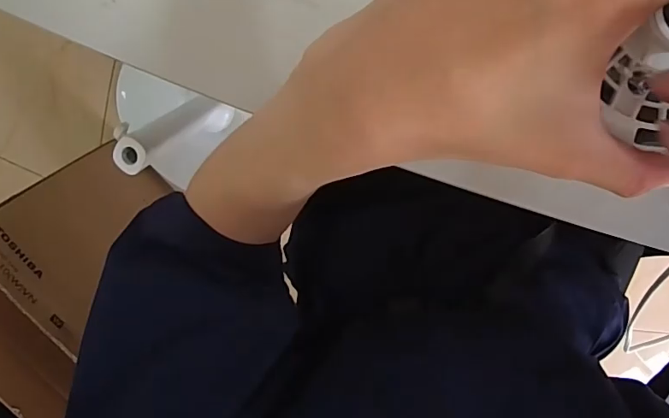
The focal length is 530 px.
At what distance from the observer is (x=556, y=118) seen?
15.9 centimetres

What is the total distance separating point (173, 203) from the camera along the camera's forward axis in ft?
1.181

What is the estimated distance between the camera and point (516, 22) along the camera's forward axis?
14.4 cm

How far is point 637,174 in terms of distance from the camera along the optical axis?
0.172m

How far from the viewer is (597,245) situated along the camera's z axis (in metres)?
0.525

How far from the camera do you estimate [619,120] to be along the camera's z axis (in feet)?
0.584

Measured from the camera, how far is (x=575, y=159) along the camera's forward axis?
0.166 m

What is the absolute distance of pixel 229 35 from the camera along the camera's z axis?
311 millimetres
